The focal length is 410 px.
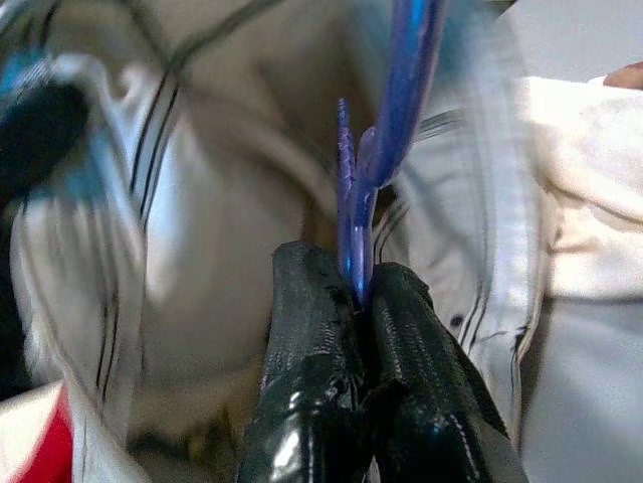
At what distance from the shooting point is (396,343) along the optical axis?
6.6 cm

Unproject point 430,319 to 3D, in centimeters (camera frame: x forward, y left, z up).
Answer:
(7.0, -1.8, -1.4)

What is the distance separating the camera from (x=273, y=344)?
6.2 centimetres

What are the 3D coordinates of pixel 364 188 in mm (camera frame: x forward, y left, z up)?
(72, -7, 9)

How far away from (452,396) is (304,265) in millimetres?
34

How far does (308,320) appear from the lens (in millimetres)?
65

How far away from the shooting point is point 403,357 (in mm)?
63

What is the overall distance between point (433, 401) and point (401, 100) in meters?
0.042

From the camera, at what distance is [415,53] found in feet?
0.171

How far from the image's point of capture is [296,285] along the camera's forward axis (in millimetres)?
72

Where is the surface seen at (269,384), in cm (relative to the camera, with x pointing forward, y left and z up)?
(5.7, 0.7, -2.0)

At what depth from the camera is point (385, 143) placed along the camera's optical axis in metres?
0.061

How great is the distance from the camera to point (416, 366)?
0.061m

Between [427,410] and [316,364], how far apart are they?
0.017 meters

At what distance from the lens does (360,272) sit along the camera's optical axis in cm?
7.9
